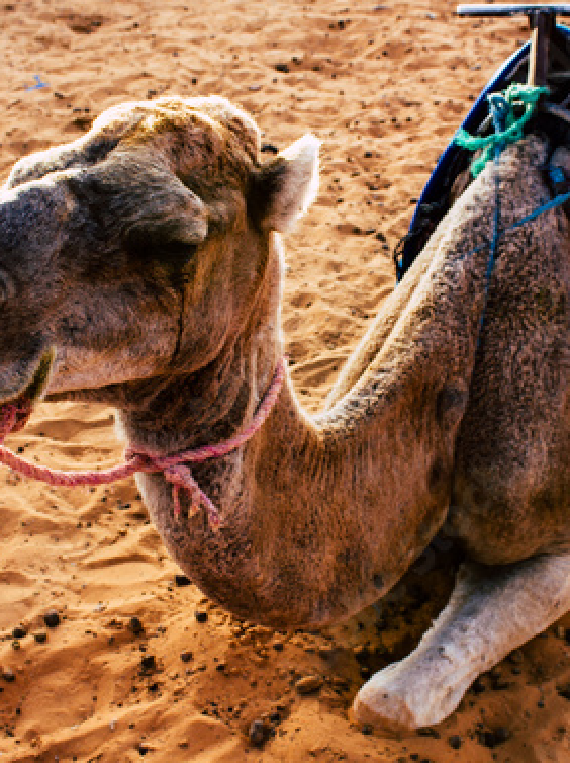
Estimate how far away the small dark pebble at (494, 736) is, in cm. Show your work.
Edge pixels: (478, 739), (510, 735)
True span ≈ 10.1 cm
Apparent span = √((510 - 478)² + (739 - 735)²) = 32 px
Focal length ≈ 790 px
Depth = focal length · true span / apparent span = 790 · 10.1 / 32 = 249.3 cm
